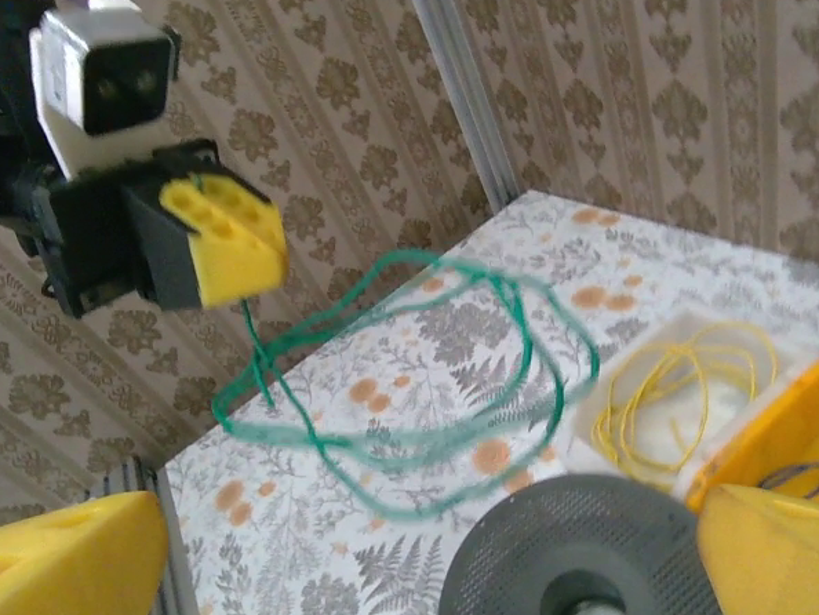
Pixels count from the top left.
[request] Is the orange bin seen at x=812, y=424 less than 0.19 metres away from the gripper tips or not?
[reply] no
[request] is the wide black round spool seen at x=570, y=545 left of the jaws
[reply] no
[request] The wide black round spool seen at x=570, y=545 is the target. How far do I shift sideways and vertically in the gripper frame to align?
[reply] right: 10.1 centimetres / down: 23.6 centimetres
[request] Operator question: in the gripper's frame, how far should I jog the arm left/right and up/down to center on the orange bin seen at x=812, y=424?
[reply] right: 29.5 centimetres / down: 17.8 centimetres
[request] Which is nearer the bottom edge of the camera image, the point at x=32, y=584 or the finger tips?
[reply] the point at x=32, y=584
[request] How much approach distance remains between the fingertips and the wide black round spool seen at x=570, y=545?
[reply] 20.0 centimetres
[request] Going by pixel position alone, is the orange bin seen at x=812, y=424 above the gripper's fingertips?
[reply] yes
